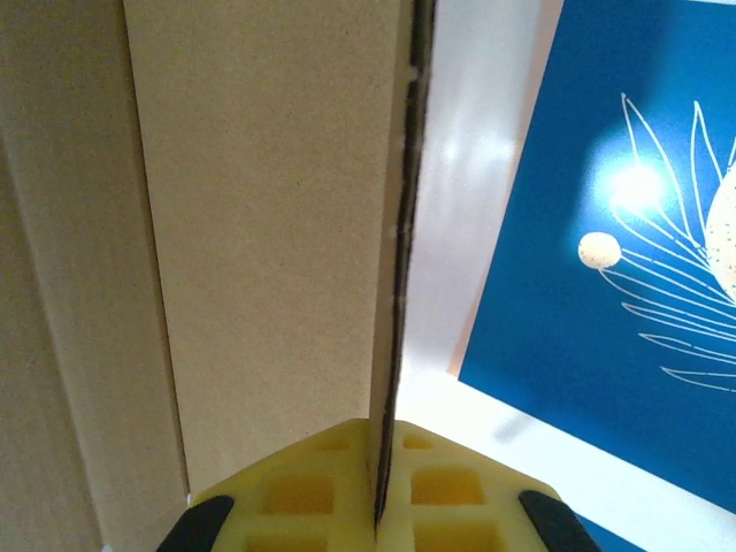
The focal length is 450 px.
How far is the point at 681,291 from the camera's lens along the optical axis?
1.238ft

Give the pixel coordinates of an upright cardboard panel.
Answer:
[266,230]

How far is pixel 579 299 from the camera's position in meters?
0.429

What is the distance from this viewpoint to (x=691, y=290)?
373 millimetres

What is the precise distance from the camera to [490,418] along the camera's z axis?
1.855ft

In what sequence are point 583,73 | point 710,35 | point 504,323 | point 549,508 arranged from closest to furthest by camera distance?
point 549,508 → point 710,35 → point 583,73 → point 504,323

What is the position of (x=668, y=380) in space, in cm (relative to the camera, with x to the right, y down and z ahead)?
(28.1, 9.8, 41.9)

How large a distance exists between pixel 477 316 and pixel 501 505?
45.3 centimetres

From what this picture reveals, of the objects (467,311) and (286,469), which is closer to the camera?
(286,469)

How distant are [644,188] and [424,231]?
0.673ft

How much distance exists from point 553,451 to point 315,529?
21.88 inches

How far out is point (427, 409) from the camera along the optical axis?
0.621 meters

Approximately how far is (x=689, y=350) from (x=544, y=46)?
28.9 centimetres

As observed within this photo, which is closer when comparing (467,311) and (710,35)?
(710,35)

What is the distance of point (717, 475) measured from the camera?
0.440 metres

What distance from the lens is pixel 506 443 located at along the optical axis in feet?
1.871

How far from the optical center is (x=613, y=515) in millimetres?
534

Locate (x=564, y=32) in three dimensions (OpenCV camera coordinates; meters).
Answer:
(0.146, -0.181, 0.334)
